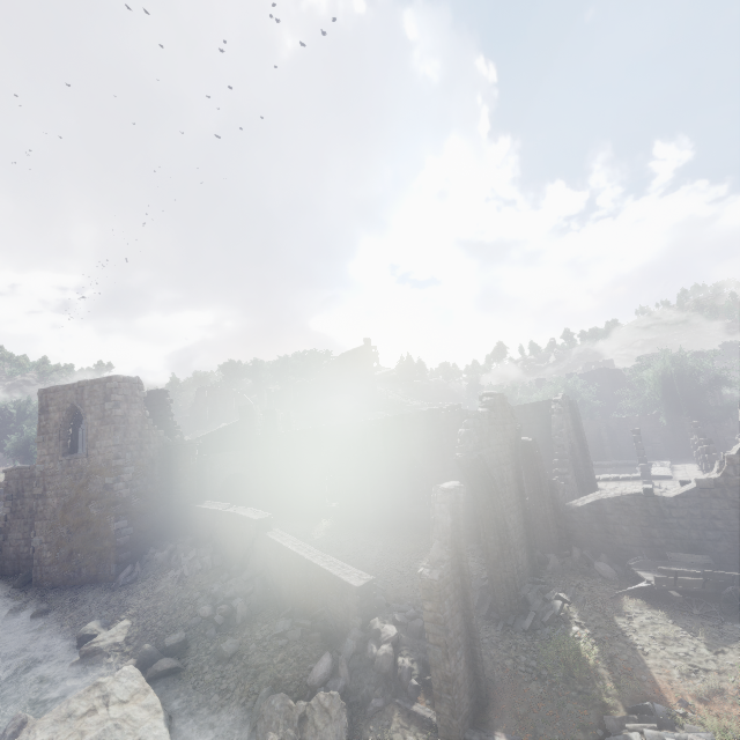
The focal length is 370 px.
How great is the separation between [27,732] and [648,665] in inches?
613

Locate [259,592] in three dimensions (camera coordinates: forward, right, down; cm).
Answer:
(1584, -473, 953)

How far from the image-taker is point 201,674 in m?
12.6

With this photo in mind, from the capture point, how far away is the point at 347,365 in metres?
64.9

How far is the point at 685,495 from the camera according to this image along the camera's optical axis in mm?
15039

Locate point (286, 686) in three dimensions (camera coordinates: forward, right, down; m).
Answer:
(11.55, -2.62, 9.88)

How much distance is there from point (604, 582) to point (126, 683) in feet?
55.2

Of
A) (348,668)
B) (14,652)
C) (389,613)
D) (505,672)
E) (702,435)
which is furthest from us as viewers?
(702,435)

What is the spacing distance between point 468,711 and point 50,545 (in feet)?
79.0

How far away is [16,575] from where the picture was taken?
23109 mm

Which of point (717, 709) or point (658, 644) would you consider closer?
point (717, 709)

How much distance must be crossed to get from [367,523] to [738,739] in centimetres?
1732

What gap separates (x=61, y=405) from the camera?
2242 centimetres

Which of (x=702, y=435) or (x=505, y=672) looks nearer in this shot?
(x=505, y=672)

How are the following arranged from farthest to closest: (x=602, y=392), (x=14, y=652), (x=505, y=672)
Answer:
(x=602, y=392)
(x=14, y=652)
(x=505, y=672)

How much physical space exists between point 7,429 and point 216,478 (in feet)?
183

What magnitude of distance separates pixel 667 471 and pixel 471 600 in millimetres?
28742

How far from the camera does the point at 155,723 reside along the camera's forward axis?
403 inches

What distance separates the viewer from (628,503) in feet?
53.1

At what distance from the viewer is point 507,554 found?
41.5ft

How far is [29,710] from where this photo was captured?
12.7 meters

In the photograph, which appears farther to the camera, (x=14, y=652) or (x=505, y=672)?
(x=14, y=652)

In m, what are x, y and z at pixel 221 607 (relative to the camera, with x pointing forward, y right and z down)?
(14.83, -5.95, 9.52)
